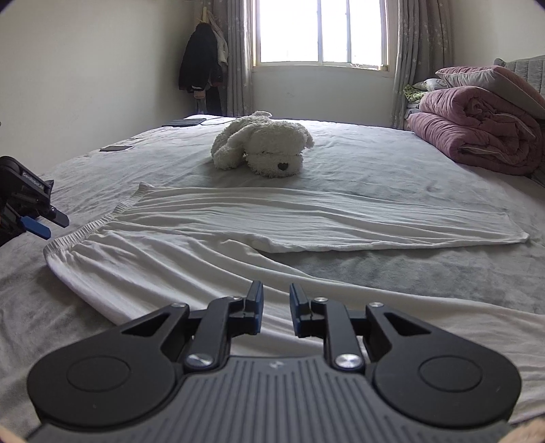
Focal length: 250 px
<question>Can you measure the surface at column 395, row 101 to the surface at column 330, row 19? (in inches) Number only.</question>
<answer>44</answer>
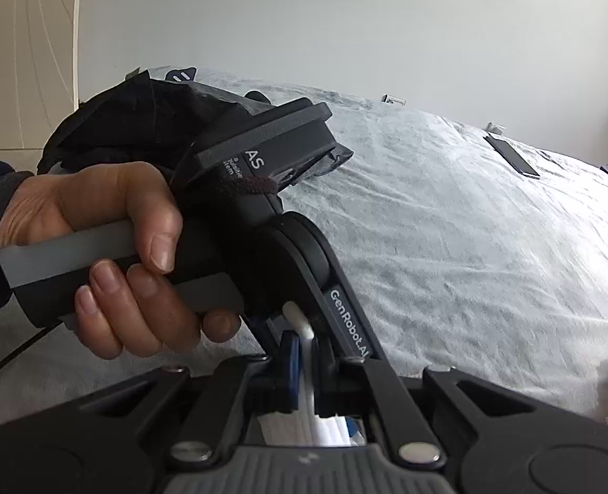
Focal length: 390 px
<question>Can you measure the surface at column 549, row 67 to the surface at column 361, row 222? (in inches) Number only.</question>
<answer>62</answer>
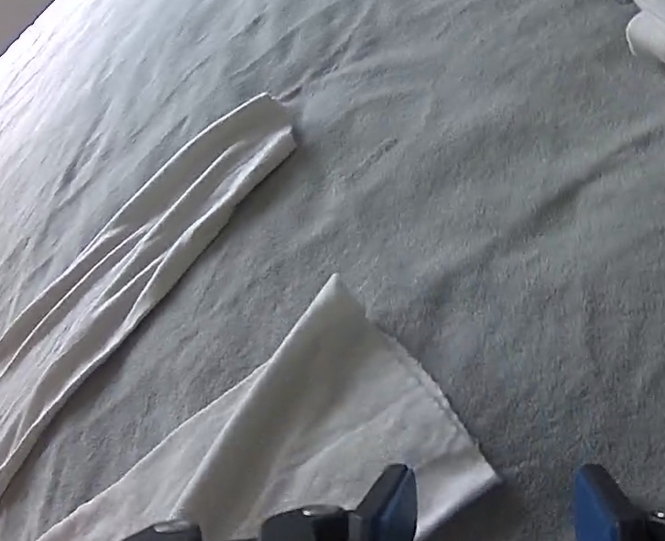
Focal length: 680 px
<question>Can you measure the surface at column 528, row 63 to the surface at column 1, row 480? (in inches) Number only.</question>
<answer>13</answer>
